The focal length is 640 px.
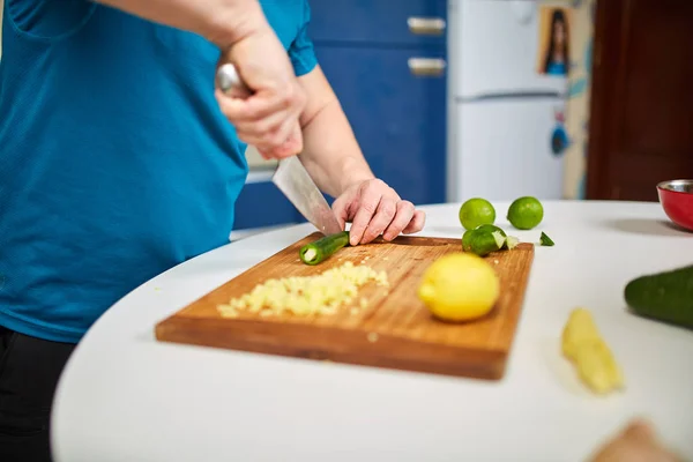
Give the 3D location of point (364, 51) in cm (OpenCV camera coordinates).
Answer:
(9, -86, 309)

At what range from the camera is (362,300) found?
2.88 ft

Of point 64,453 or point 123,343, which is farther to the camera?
point 123,343

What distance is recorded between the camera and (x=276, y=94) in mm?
870

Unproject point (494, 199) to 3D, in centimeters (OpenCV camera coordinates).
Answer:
(82, -17, 354)

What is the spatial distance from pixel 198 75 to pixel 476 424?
829mm

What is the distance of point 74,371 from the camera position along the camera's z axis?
0.74m

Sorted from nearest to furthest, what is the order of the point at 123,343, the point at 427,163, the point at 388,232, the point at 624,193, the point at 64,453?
the point at 64,453, the point at 123,343, the point at 388,232, the point at 427,163, the point at 624,193

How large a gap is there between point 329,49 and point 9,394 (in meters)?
2.27

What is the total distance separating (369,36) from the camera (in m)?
3.09

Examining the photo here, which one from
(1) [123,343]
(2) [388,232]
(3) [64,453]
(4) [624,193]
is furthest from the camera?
(4) [624,193]

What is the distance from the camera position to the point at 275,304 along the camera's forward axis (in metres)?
0.86

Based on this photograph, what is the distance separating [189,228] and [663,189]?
973mm

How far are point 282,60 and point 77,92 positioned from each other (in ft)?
1.40

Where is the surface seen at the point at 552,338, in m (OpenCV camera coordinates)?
(0.25, 0.13, 0.79)

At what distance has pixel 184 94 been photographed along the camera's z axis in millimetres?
1179

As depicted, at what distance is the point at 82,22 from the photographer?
3.52 ft

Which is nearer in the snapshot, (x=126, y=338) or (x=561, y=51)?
(x=126, y=338)

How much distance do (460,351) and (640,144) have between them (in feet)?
12.1

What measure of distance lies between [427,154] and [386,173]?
0.89 ft

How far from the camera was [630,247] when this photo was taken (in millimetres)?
1213

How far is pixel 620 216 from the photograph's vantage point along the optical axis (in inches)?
58.6

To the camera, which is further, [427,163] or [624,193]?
[624,193]
